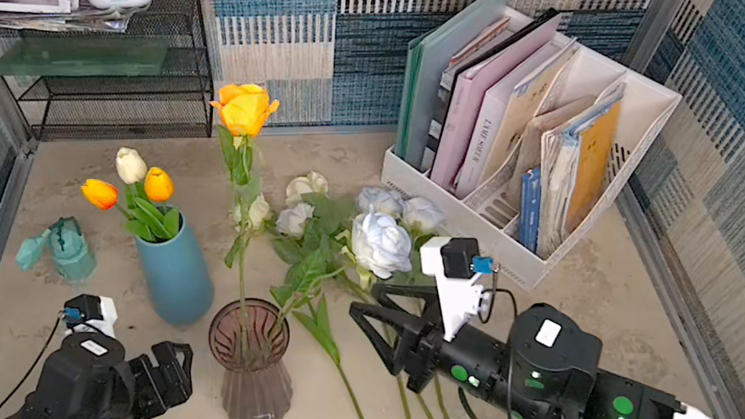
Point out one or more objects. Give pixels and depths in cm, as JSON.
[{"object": "yellow orange tulip", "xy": [159, 185], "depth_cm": 72.2}, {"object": "orange red tulip", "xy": [104, 195], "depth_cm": 74.3}, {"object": "white tulip", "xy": [131, 167], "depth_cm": 74.6}, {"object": "blue cylindrical vase", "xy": [173, 266], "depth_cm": 81.3}, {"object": "teal small watering can", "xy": [72, 256], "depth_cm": 97.7}, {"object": "cream rose", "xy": [313, 183], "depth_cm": 109.1}]
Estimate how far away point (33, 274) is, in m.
1.027
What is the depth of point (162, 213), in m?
0.788
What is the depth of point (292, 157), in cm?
119.3
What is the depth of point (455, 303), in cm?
56.2
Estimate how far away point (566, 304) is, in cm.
98.2
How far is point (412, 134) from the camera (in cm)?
103.2
